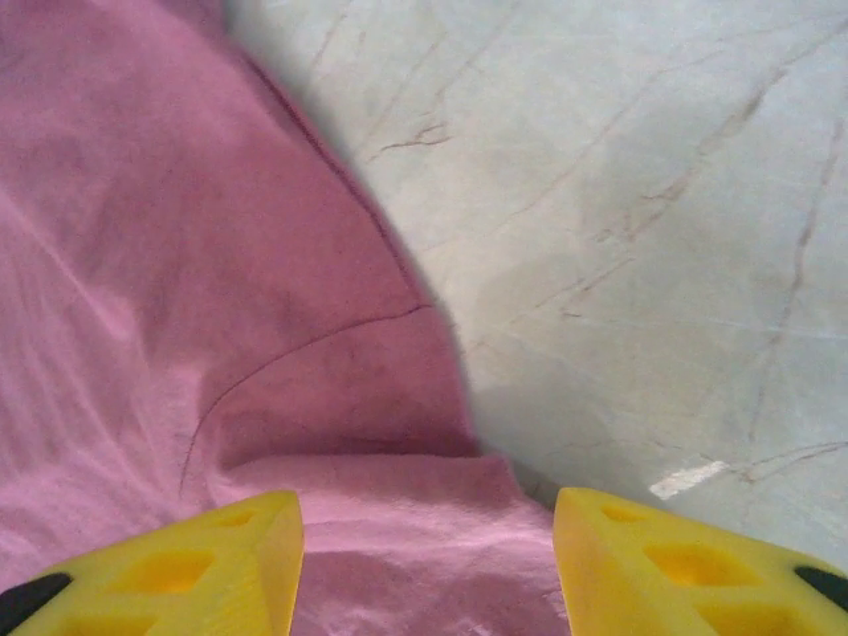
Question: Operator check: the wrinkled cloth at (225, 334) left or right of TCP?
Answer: Left

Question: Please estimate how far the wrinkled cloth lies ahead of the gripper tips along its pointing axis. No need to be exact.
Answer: 7 cm

